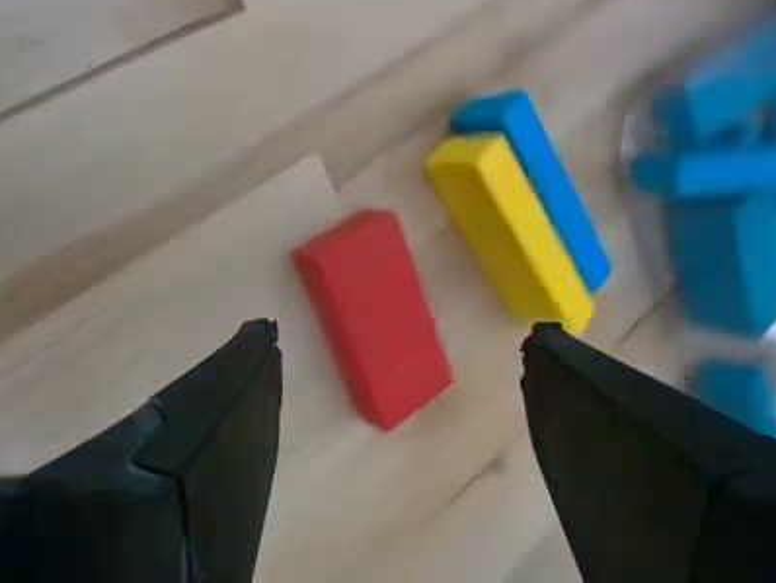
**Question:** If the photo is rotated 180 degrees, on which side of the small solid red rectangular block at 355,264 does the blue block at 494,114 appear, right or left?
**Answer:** Left

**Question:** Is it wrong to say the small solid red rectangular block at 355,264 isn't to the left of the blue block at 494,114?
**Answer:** Yes

